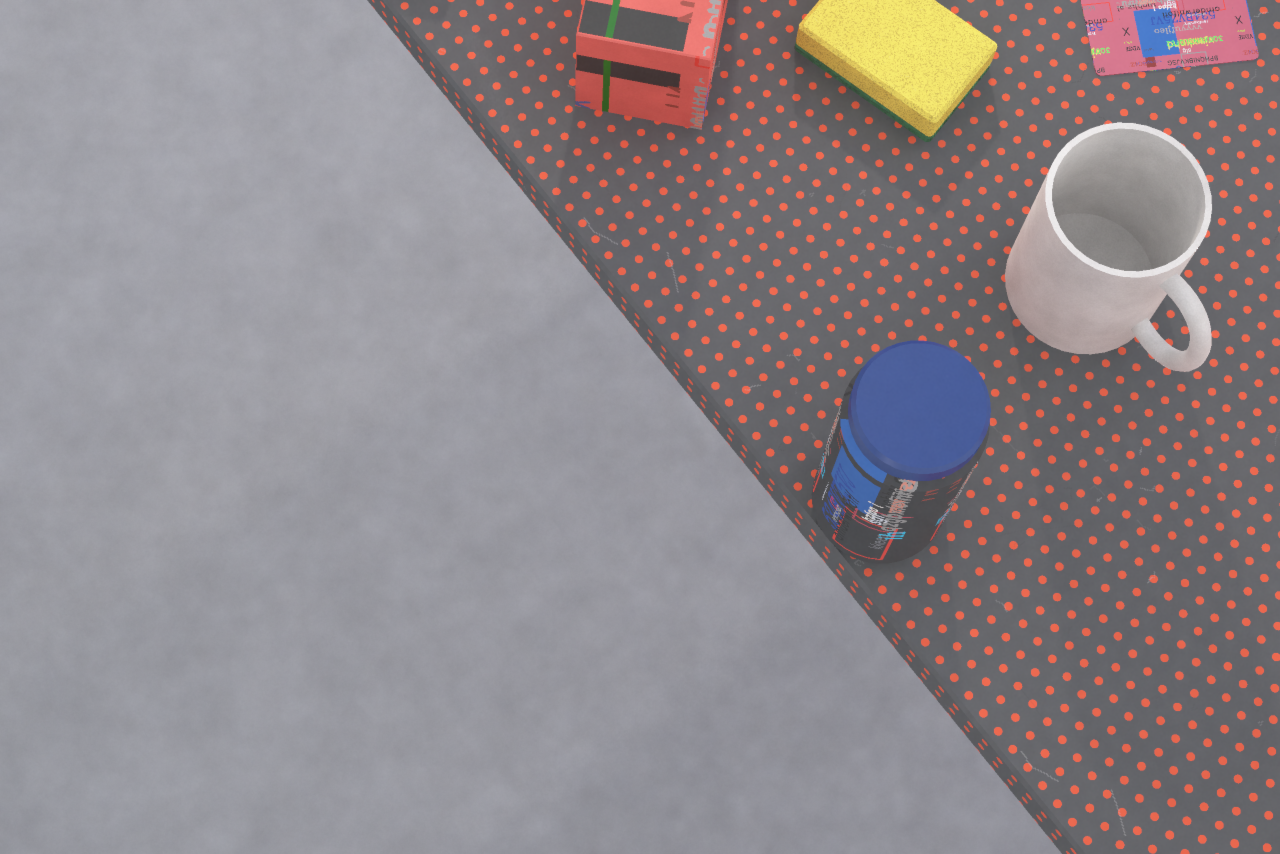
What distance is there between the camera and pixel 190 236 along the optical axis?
86.85 inches

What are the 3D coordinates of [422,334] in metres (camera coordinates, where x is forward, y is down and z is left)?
(2.184, -0.083, 0.196)

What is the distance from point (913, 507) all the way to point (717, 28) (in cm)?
26.1

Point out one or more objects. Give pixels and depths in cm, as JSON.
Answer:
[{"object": "mug", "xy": [1120, 225], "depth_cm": 121.3}]

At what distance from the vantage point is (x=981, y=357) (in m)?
1.19

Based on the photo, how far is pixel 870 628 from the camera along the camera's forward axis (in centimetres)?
211.5

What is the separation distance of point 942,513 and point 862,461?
0.07m

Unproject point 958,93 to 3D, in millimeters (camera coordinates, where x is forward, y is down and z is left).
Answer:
(1209, -166, -159)

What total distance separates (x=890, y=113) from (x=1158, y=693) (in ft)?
1.05

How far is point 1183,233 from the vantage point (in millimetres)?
1146

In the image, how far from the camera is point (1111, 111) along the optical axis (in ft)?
4.06

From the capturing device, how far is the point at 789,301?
1200 millimetres

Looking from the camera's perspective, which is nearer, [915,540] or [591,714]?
[915,540]

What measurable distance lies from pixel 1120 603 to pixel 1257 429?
0.375ft

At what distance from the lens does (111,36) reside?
7.427 feet

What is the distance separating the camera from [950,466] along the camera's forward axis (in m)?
1.02

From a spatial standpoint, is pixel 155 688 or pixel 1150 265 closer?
pixel 1150 265

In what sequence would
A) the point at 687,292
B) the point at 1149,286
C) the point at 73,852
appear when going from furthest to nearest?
1. the point at 73,852
2. the point at 687,292
3. the point at 1149,286
